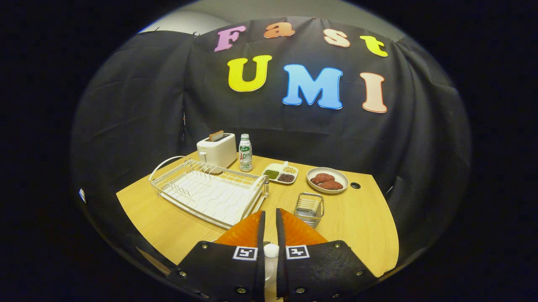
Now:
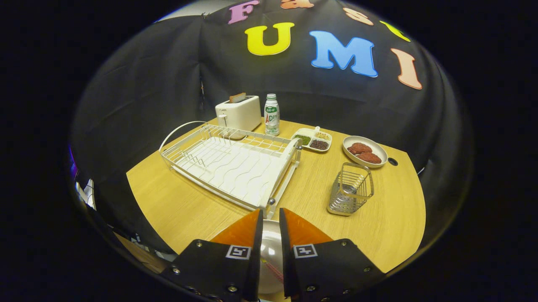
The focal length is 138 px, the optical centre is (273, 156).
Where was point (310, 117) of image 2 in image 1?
[280, 152]
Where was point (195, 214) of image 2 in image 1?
[184, 233]
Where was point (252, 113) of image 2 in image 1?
[228, 150]
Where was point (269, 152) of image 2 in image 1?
[242, 185]
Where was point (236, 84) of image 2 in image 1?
[216, 118]
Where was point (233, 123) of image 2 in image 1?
[212, 160]
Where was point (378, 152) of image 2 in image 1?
[340, 180]
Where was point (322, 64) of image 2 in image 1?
[292, 101]
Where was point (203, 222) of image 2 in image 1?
[191, 239]
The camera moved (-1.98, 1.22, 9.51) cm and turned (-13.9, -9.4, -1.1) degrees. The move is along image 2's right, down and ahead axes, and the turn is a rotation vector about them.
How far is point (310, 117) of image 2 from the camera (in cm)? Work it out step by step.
Match in image 1: (280, 152)
Lens distortion: too large to triangulate
Depth by eye ≈ 72.2 cm
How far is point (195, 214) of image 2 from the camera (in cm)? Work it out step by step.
Match in image 1: (184, 233)
Lens distortion: too large to triangulate
Depth by eye ≈ 26.6 cm
